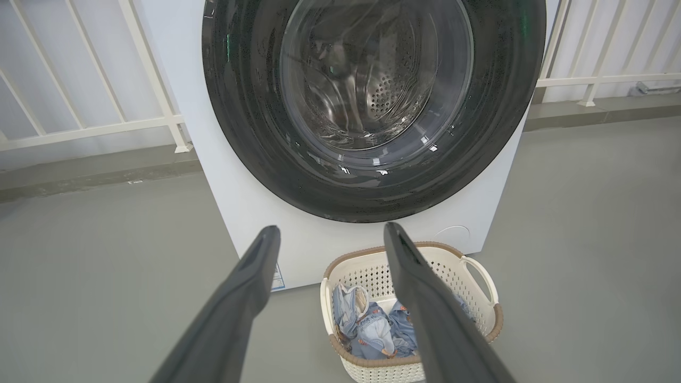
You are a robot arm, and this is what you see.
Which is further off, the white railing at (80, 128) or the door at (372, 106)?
The white railing
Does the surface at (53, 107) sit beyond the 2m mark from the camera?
No
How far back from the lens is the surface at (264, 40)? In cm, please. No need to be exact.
~35cm
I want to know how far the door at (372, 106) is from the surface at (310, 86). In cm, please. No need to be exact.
~12cm
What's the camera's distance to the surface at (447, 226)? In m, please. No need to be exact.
~0.60m
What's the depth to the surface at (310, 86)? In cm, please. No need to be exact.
~42cm
